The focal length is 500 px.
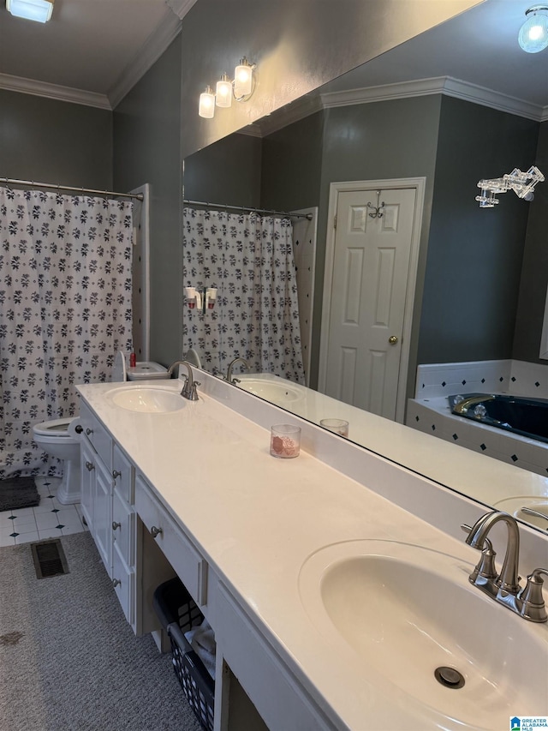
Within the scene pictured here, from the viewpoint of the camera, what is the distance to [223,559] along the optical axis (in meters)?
1.00

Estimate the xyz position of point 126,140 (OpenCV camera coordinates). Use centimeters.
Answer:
(-106, -161, 355)

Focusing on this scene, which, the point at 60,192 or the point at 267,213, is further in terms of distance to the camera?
the point at 60,192

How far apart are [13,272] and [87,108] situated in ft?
5.17

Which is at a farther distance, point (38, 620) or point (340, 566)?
point (38, 620)

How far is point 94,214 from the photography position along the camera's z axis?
10.5ft

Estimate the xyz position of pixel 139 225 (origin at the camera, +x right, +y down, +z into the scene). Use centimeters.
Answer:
(-90, -93, 332)

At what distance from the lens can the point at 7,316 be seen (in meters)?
3.08

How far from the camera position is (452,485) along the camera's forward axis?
45.8 inches

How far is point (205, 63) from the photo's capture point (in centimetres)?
230

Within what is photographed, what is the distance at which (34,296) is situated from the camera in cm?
313

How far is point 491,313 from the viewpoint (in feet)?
3.67

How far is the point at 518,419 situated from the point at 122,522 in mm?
1322

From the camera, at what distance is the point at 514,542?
0.88 m

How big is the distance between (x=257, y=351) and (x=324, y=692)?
4.65 feet

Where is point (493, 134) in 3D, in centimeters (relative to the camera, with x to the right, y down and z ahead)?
(47, -49, 106)

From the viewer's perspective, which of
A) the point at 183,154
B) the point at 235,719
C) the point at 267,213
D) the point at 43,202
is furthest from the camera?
the point at 43,202

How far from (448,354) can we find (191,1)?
2217 millimetres

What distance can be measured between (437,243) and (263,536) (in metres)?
0.81

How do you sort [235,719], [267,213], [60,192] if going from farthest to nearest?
[60,192], [267,213], [235,719]

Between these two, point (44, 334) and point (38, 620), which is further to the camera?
point (44, 334)

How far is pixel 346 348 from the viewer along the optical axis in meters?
1.50

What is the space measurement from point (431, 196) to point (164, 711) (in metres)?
1.71
